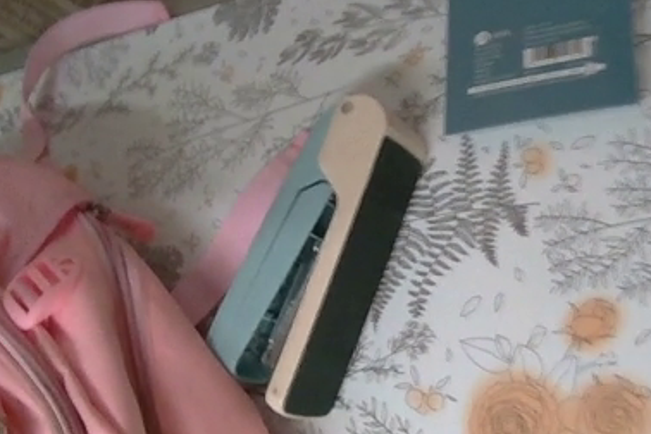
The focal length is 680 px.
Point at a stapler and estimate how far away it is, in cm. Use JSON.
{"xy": [290, 317], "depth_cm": 32.9}
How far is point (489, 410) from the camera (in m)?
0.296
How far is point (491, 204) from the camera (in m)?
0.322
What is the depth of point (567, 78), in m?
0.307
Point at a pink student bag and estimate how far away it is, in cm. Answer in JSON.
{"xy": [52, 433], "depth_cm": 28.2}
